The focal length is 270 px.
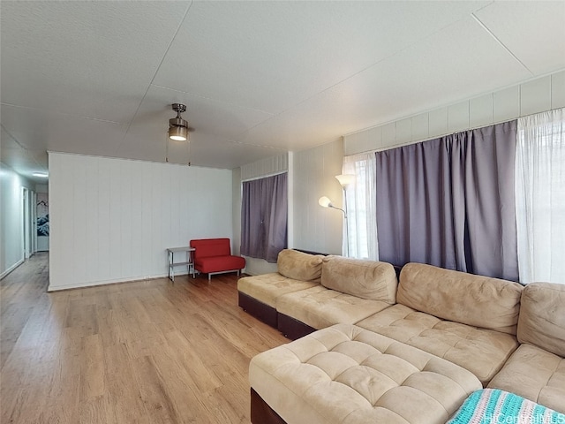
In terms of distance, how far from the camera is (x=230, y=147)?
4.24 meters

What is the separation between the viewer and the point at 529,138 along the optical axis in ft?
6.79

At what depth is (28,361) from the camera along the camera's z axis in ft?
7.86

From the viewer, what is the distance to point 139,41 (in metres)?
1.61

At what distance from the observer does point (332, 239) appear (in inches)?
149

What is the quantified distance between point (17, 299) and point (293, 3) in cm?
558

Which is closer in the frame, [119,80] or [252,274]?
[119,80]

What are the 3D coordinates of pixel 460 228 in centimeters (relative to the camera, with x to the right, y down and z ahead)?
(157, 14, 238)

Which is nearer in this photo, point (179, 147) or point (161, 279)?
point (179, 147)

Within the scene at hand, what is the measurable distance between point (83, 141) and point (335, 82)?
3729 millimetres

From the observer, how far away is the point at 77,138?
12.1 feet

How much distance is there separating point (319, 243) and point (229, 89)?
2519mm

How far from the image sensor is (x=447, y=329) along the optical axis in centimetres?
203

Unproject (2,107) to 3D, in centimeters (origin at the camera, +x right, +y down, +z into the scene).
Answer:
(-263, -98, 253)

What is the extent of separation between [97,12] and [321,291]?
291 centimetres

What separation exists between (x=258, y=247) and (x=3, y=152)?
448cm

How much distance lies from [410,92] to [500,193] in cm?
111

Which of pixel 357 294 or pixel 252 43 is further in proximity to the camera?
pixel 357 294

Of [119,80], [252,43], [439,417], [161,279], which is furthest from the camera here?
[161,279]

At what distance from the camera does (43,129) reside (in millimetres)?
3264

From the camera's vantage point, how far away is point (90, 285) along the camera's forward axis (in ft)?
15.8

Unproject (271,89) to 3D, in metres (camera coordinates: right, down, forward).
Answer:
(-0.09, -1.03, 2.26)

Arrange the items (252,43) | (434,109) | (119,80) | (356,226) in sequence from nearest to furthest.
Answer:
(252,43) → (119,80) → (434,109) → (356,226)
